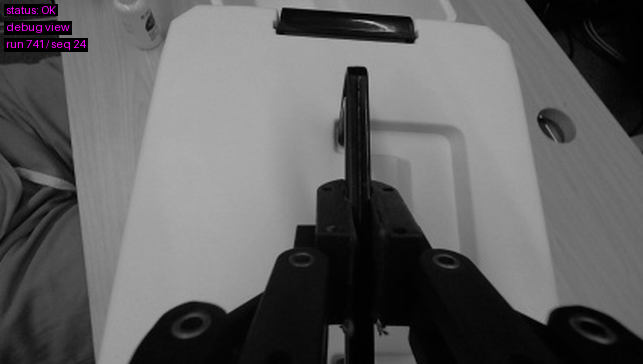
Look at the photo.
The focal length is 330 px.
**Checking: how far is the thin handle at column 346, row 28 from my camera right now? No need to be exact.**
It's 16 cm away.

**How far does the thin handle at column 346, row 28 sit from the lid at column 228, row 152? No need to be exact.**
Around 8 cm, point to point.

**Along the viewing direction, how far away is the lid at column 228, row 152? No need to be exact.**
Close to 13 cm.

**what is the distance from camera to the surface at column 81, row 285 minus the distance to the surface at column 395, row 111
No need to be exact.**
About 20 cm further away.

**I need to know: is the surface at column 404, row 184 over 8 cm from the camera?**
Yes

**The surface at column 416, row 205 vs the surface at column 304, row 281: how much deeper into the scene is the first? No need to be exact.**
By about 7 cm.

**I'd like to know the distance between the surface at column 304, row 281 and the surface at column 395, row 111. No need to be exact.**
About 11 cm.

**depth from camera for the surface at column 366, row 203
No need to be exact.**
The camera is 9 cm from the surface at column 366, row 203.

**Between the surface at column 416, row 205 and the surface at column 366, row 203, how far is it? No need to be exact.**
Close to 5 cm.

